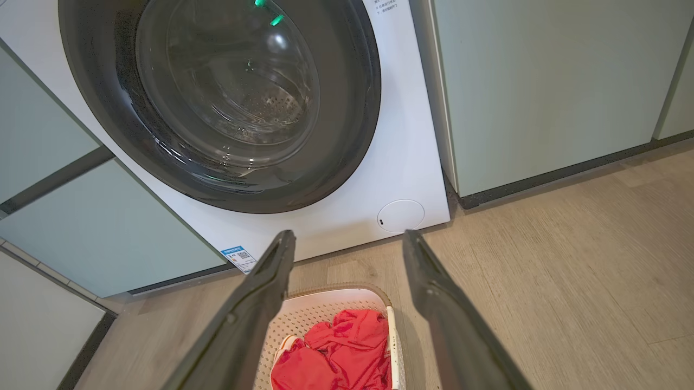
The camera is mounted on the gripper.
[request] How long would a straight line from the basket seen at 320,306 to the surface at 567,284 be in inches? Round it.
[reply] 19 inches.
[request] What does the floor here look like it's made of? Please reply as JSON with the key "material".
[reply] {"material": "wood or wood-look planks"}
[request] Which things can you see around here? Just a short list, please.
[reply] Washing machine, cabinets, basket, red cloth, gripper fingers, floor
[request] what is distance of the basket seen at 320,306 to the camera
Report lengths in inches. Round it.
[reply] 21 inches.
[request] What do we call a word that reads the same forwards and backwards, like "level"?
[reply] It's called a palindrome.
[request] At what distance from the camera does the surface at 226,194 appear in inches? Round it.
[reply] 22 inches.
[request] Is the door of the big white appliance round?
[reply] Yes, it's round.
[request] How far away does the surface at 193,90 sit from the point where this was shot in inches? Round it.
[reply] 19 inches.
